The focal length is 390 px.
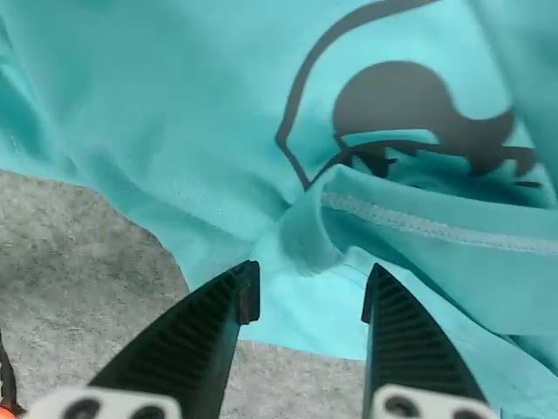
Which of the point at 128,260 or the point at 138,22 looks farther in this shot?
the point at 128,260

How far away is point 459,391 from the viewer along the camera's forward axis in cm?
7.8

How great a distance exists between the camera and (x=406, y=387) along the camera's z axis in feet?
0.259

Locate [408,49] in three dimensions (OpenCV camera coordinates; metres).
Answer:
(0.038, -0.050, 0.123)

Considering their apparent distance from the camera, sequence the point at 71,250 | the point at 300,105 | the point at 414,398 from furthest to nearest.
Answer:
the point at 71,250
the point at 300,105
the point at 414,398

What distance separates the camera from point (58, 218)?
0.550 feet

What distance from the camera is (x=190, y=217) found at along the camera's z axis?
15.0cm

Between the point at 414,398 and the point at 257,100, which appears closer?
the point at 414,398

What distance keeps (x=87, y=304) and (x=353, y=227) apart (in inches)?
5.37

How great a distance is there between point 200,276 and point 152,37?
0.090 m

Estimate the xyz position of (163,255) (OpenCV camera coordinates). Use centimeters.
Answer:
(-5.5, 2.0, 17.5)

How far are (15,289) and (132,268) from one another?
0.060 m

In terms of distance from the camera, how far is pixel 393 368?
85mm

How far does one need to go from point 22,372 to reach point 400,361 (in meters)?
0.220

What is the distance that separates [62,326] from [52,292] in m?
0.021

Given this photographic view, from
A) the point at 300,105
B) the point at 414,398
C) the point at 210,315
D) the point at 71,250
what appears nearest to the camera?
the point at 414,398

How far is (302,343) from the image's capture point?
177mm

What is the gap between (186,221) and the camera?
0.495ft

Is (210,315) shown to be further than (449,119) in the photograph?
No

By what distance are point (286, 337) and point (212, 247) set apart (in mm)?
54

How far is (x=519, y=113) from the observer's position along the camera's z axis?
0.435 feet

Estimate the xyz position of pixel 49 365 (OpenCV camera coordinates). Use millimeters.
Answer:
(-128, 83, 211)

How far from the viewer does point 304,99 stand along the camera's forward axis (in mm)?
127
